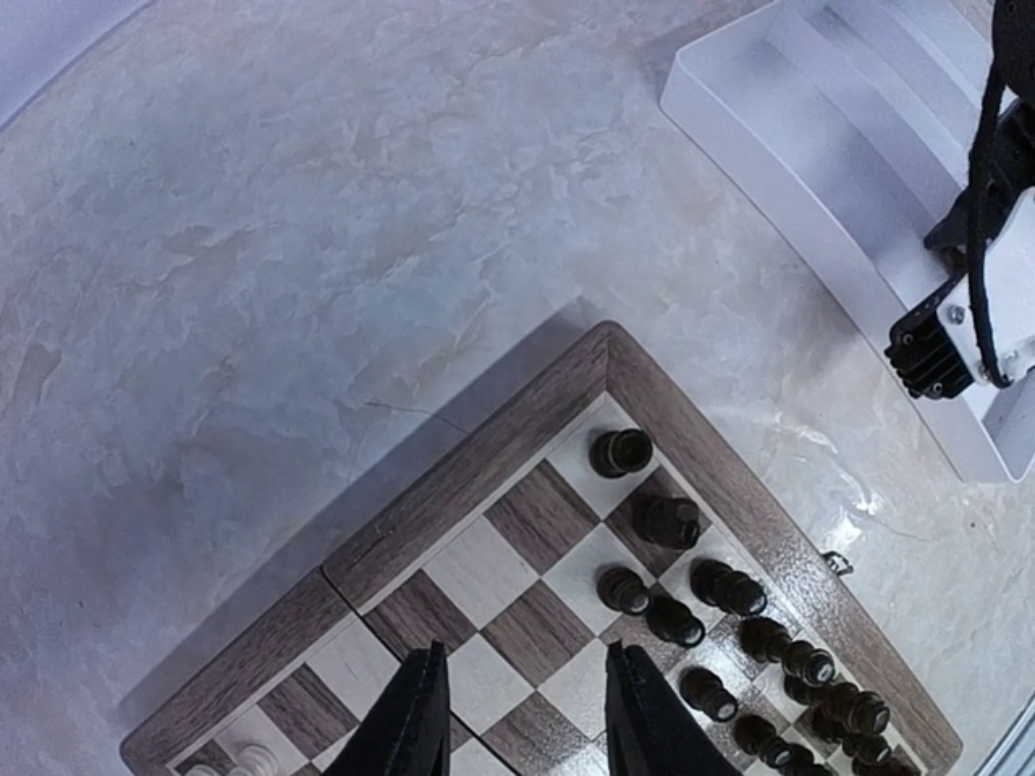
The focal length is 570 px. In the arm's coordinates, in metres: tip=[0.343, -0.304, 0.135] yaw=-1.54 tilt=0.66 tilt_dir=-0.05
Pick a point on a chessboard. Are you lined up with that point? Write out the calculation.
Chessboard: pixel (487, 558)
Spot straight below the gripper: (509, 591)
Error right in the image: about -0.008 m
Error up in the image: about 0.011 m
Image right, in the arm's axes = (cos(yaw), sin(yaw)) = (cos(-1.54), sin(-1.54)) = (0.031, -1.000)
Image up, in the arm's axes = (-sin(yaw), cos(yaw)) = (1.000, 0.031)
Move = error right * image right + error up * image up = -0.008 * (0.031, -1.000) + 0.011 * (1.000, 0.031) = (0.011, 0.008) m
Goal = tip + move = (0.343, -0.304) + (0.011, 0.008) = (0.354, -0.296) m
Distance to move = sqrt(0.011^2 + 0.008^2) = 0.014 m
Lined up (within 0.02 m)? 0.014 < 0.02, so yes
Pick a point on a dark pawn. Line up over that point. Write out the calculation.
Dark pawn: pixel (702, 691)
Spot straight below the gripper: (509, 591)
Error right in the image: about 0.067 m
Error up in the image: about -0.041 m
Image right, in the arm's axes = (cos(yaw), sin(yaw)) = (cos(-1.54), sin(-1.54)) = (0.031, -1.000)
Image up, in the arm's axes = (-sin(yaw), cos(yaw)) = (1.000, 0.031)
Move = error right * image right + error up * image up = 0.067 * (0.031, -1.000) + (-0.041) * (1.000, 0.031) = (-0.039, -0.068) m
Goal = tip + move = (0.343, -0.304) + (-0.039, -0.068) = (0.304, -0.372) m
Distance to move = sqrt((-0.039)^2 + (-0.068)^2) = 0.078 m
Already lined up (within 0.02 m)? 0.078 >= 0.02, so no
